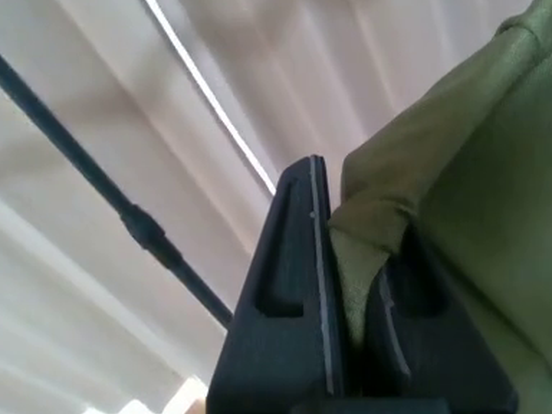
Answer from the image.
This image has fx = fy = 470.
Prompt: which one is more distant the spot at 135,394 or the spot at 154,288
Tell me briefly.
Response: The spot at 135,394, I'd say.

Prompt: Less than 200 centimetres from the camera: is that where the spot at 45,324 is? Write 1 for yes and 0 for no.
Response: 1

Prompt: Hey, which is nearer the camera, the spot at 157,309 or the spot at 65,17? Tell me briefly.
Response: It looks like the spot at 65,17 is nearer.

